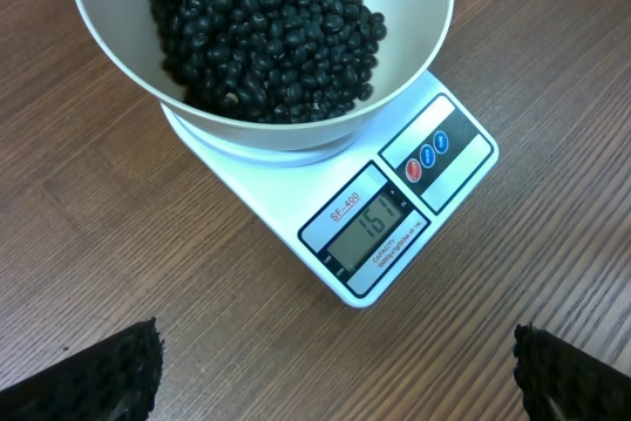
| fingers to the display at pixel 367,229 forward along the tool axis | 13.5 centimeters |
| planar end effector move to the bowl at pixel 117,18 | Left 10.8 centimeters, up 7.6 centimeters |
| L/R offset from the fingertips to the white scale at pixel 354,198 | Right 0.5 centimeters |
| the bowl at pixel 117,18 approach-axis distance ahead of gripper | 12.9 centimeters |
